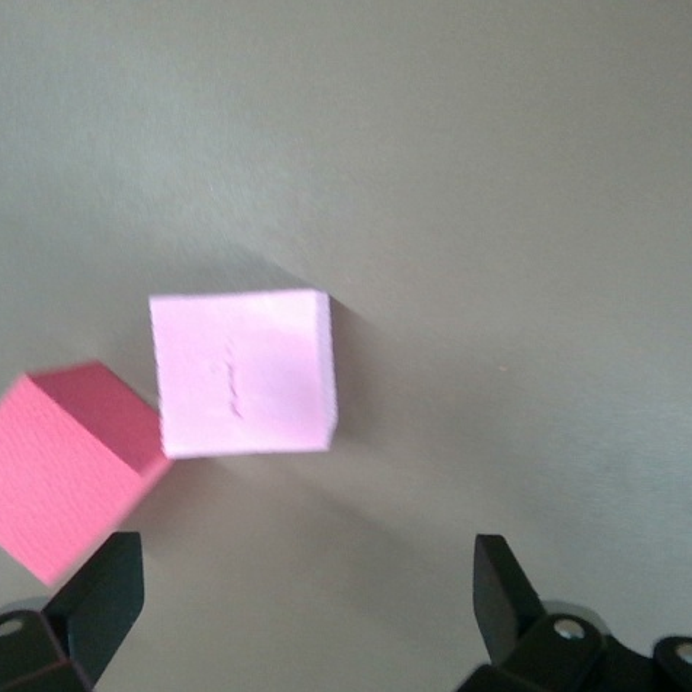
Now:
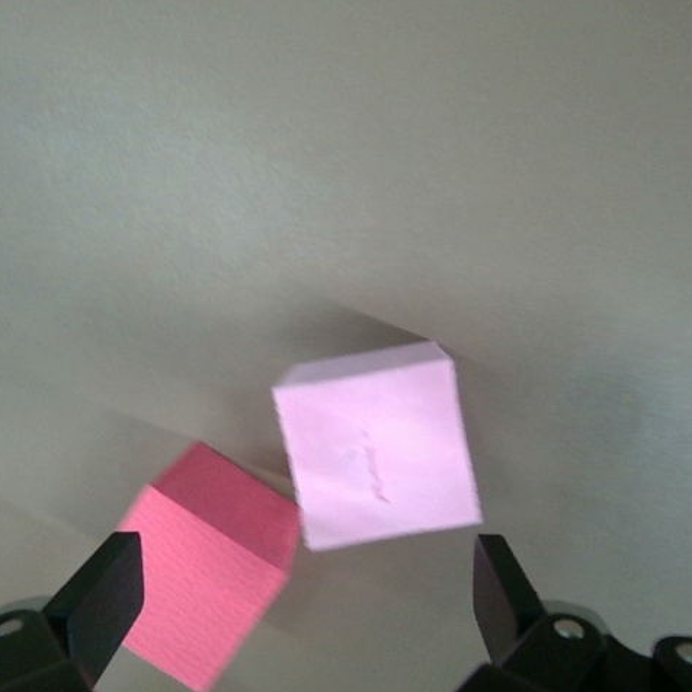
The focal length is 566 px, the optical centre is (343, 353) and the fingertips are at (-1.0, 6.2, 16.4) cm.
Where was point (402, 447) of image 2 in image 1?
[262, 369]
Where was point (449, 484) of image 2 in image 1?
[303, 411]
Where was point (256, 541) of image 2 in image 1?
[122, 446]
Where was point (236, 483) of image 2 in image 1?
[119, 398]
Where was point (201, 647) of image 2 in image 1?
[52, 537]
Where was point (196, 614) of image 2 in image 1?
[51, 503]
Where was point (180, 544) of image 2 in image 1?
[46, 435]
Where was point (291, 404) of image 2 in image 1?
[164, 314]
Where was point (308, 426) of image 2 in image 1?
[178, 337]
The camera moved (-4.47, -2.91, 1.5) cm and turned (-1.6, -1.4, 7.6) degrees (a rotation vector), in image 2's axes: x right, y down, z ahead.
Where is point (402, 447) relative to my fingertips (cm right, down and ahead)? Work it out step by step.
Same point in image 1: (262, 369)
Lens distortion: small
Corrected for the turn = (262, 369) rotated by (1.6, 1.4, -7.6) degrees = (278, 363)
Shift in x = 278 - 402 = -124 px
Pixels from centre = 278 - 343 = -65 px
Depth = (focal length × move right - pixels from centre × move ahead) / shift = (566 × (-4.47) - (-65) × 1.5) / (-124) = (-2530.02 - (-97.5)) / (-124) = -2432.52 / (-124) = 19.6 cm
Right of the camera = (x - centre x) × depth / focal length = (402 - 343) × 19.6 / 566 = 2.0 cm
Down from the camera = (y - centre y) × depth / focal length = (447 - 353) × 19.6 / 566 = 3.3 cm
Offset = (right, down, depth) - fingertips = (2.0, 3.3, 19.6) - (-1.0, 6.2, 16.4) = (3.0, -2.9, 3.2) cm
Would the fingertips close on that exact spot? no
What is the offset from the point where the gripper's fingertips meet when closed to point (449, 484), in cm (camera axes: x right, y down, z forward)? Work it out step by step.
Same point in image 1: (303, 411)
Lens distortion: small
Corrected for the turn = (303, 411) rotated by (1.6, 1.4, -7.6) degrees = (324, 399)
Shift in x = 324 - 449 = -125 px
Pixels from centre = 324 - 343 = -19 px
Depth = (focal length × move right - pixels from centre × move ahead) / shift = (566 × (-4.47) - (-19) × 1.5) / (-125) = (-2530.02 - (-28.5)) / (-125) = -2501.52 / (-125) = 20.0 cm
Right of the camera = (x - centre x) × depth / focal length = (449 - 343) × 20.0 / 566 = 3.7 cm
Down from the camera = (y - centre y) × depth / focal length = (484 - 353) × 20.0 / 566 = 4.6 cm
Offset = (right, down, depth) - fingertips = (3.7, 4.6, 20.0) - (-1.0, 6.2, 16.4) = (4.7, -1.6, 3.6) cm
Would the fingertips close on that exact spot? no
